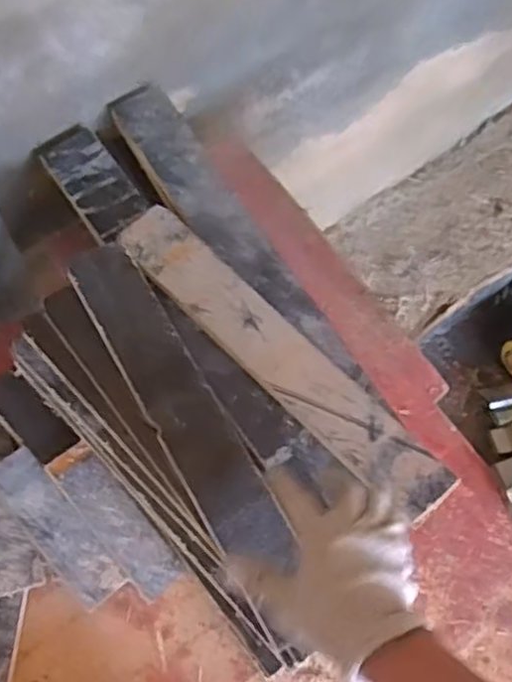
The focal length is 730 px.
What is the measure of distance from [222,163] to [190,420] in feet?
1.114

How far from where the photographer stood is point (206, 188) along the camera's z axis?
771 millimetres

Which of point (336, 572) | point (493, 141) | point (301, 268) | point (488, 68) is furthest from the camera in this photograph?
point (493, 141)

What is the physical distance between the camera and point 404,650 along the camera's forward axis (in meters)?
0.459

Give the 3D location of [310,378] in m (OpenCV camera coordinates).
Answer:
(0.050, 0.036, 0.683)

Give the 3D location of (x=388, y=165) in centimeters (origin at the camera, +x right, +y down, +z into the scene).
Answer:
(25.7, -34.0, 146.6)

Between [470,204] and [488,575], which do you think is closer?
[488,575]

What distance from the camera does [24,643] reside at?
0.669m

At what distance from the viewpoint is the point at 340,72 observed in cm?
108.1

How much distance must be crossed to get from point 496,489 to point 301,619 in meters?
0.321

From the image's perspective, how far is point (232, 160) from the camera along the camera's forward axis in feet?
2.774

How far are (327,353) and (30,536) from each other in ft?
1.107

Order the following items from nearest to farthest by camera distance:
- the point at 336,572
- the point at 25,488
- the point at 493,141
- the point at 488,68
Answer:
1. the point at 336,572
2. the point at 25,488
3. the point at 488,68
4. the point at 493,141

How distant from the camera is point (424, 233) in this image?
5.039 feet

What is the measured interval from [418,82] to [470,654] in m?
0.939

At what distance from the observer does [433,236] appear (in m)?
1.532

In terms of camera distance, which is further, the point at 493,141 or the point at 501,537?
the point at 493,141

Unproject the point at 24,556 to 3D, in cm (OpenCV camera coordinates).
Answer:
(-22.3, 20.7, 67.4)

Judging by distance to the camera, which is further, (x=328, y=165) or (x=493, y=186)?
(x=493, y=186)

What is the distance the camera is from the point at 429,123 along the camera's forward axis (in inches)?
57.45

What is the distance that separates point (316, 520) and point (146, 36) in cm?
53.3

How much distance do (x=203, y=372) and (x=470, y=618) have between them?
0.355 m

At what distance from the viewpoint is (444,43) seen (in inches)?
48.34
